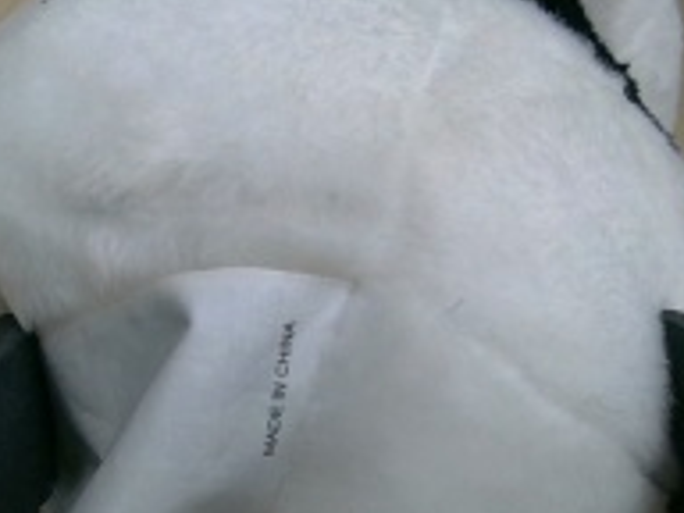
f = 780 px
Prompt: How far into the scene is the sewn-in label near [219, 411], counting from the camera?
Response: About 3.1 in

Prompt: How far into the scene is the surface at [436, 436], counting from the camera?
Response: About 3.2 in

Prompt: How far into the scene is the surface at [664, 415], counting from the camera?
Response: About 3.5 in

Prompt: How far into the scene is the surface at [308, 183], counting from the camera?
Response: About 3.2 in

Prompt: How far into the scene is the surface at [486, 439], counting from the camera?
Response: About 3.2 in

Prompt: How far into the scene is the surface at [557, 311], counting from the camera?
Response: About 3.3 in

